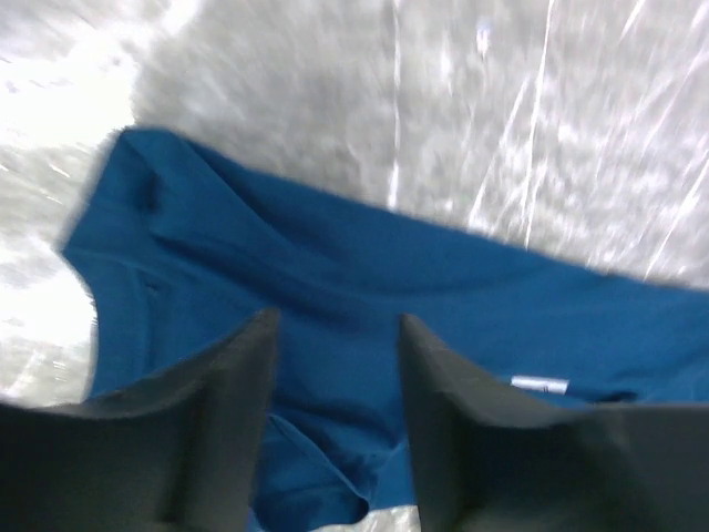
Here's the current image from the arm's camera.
> the camera and pixel (695, 249) more than 20 cm apart?
Yes.
> What's the z-distance of pixel (517, 169) from the camera (centimetres)? Tell me briefly.
About 28 cm from the camera.
> What's the distance from my viewpoint to pixel (182, 426) (centimetres)? Tell me briefly.
It's roughly 6 cm from the lens.
> Given pixel (607, 99) and pixel (68, 68), return the one closer to the camera. Tell me briefly.
Closer: pixel (68, 68)
> Can you tell if pixel (466, 52) is more than 30 cm away from the camera?
No.
> From the camera, how far is pixel (279, 288) (centimetres)? Tell me briefly.
That's 23 cm.
> Determine the distance from pixel (466, 52) to pixel (607, 99). In centimetres, please. Tell me briefly.
roughly 12 cm
